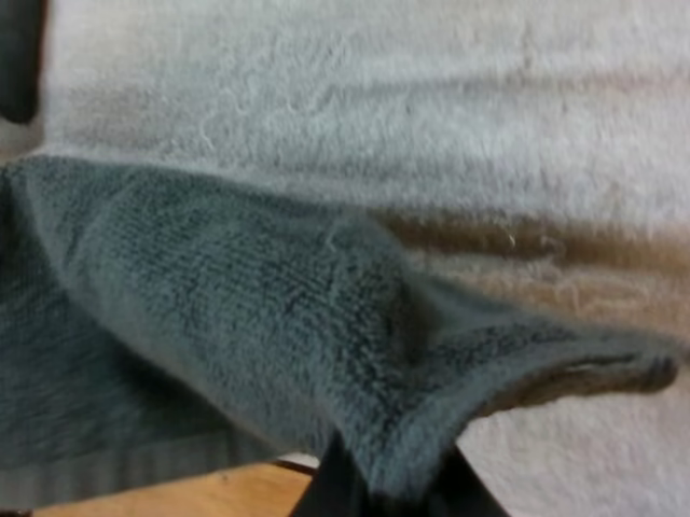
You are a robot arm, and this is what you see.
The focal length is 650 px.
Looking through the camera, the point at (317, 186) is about 334 millimetres away.
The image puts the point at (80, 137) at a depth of 432 millimetres.
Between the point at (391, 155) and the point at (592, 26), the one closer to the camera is the point at (592, 26).
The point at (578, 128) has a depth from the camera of 272 millimetres.
